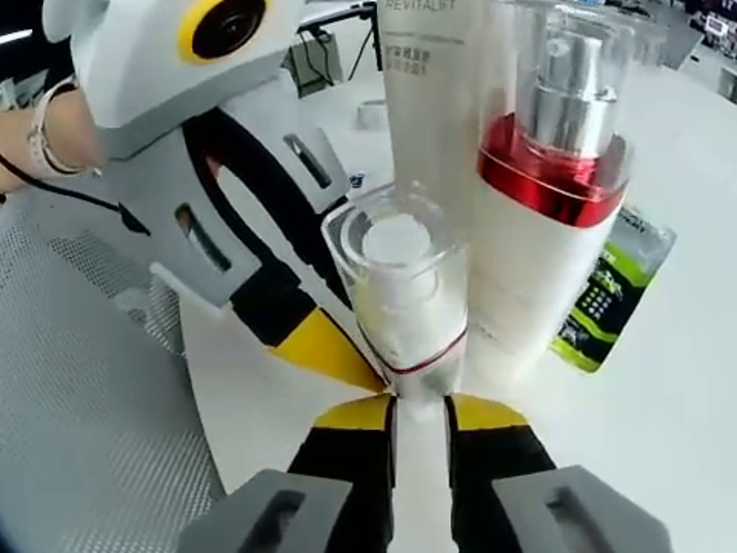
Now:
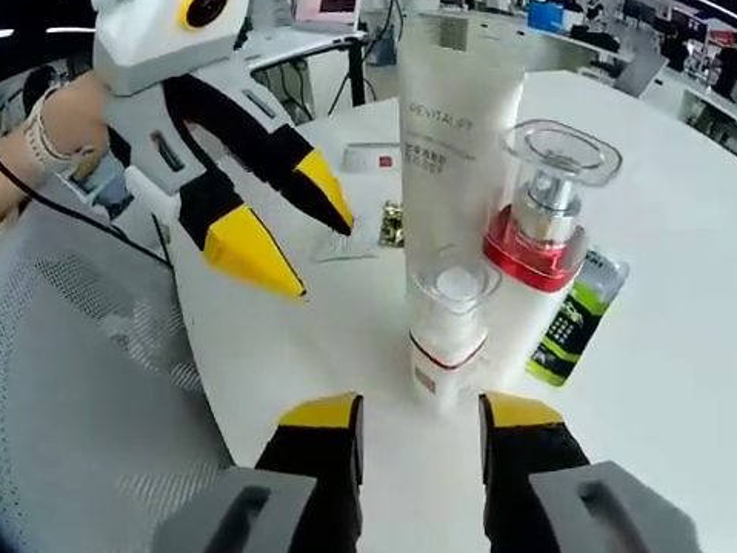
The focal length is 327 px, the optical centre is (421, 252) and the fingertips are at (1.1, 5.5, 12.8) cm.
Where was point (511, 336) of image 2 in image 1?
[530, 294]
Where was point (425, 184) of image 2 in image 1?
[409, 91]
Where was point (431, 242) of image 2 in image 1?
[422, 170]
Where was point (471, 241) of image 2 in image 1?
[464, 158]
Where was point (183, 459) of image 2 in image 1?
[169, 429]
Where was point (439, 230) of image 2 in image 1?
[428, 148]
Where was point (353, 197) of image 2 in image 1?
[365, 156]
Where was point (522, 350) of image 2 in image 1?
[550, 316]
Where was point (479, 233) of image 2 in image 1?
[473, 147]
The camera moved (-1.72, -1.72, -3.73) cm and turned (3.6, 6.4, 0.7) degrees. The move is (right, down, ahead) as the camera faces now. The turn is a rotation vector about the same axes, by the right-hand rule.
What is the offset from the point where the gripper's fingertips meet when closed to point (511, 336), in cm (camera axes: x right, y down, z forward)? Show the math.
Same point in image 1: (530, 294)
Lens distortion: small
Without the rotation = (530, 294) rotated by (-3.6, -6.4, -0.7) degrees = (492, 312)
Parallax in y = 312 - 336 = -24 px
Pixels from centre = 312 - 252 = 60 px
Depth = (focal length * move down - pixels from centre * move ahead) / parallax = (327 * (-1.72) - 60 * (-3.73)) / (-24) = (-562.44 - (-223.8)) / (-24) = -338.64 / (-24) = 14.1 cm
Right of the camera: about 4.1 cm
Down from the camera: about 3.8 cm
Offset = (right, down, depth) - fingertips = (4.1, 3.8, 14.1) - (1.1, 5.5, 12.8) = (3.0, -1.7, 1.3) cm
Would closing now pinch that exact spot? maybe
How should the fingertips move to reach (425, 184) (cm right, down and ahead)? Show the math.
Same point in image 1: (409, 91)
Lens distortion: too large to triangulate
Depth by eye: about 13.9 cm
Right of the camera = (x - centre x) * depth / focal length = (425 - 421) * 13.9 / 327 = 0.2 cm
Down from the camera = (y - centre y) * depth / focal length = (184 - 252) * 13.9 / 327 = -2.9 cm
Offset = (right, down, depth) - fingertips = (0.2, -2.9, 13.9) - (1.1, 5.5, 12.8) = (-0.9, -8.4, 1.1) cm
Would closing now pinch that exact spot? no
